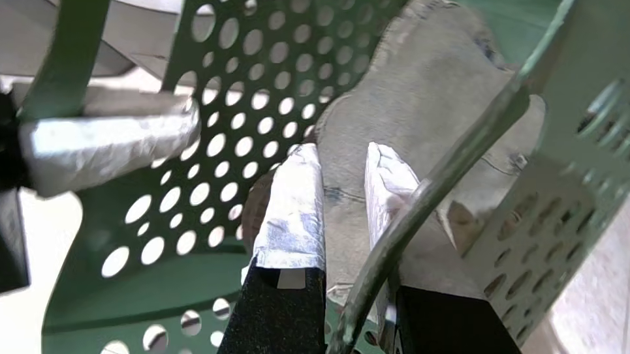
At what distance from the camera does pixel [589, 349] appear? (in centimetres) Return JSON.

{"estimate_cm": 62.2}

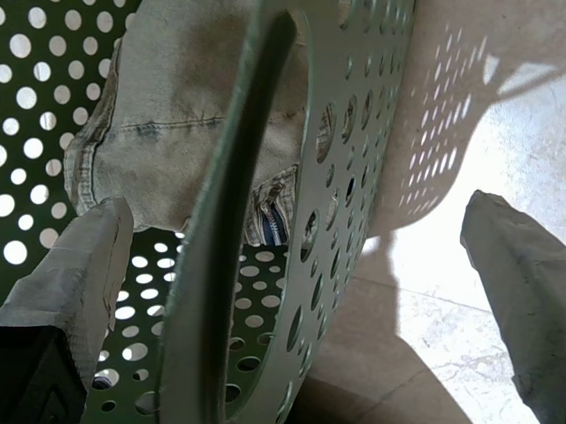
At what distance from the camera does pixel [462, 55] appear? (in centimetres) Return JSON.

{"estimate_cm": 36.1}

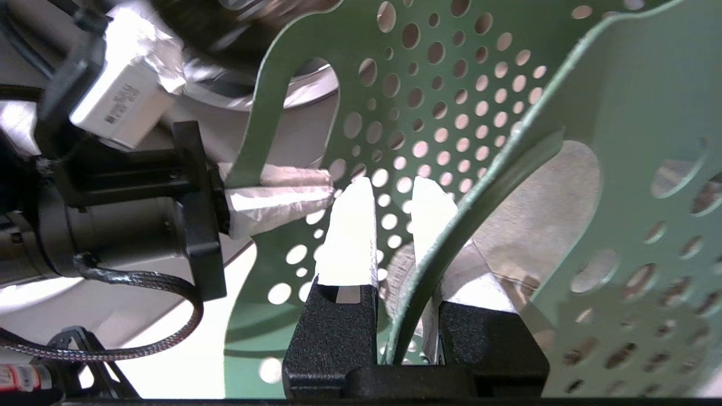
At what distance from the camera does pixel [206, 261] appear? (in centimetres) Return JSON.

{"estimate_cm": 19.4}

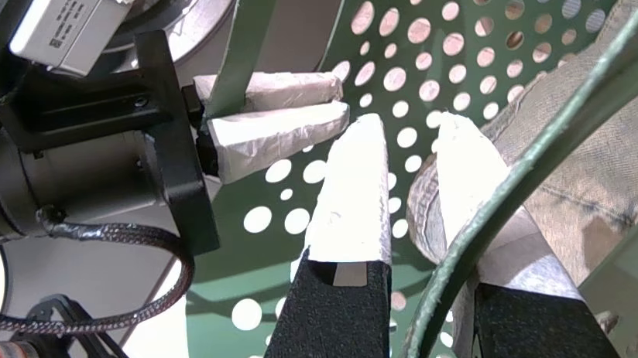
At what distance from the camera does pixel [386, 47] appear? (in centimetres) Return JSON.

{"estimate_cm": 25.8}

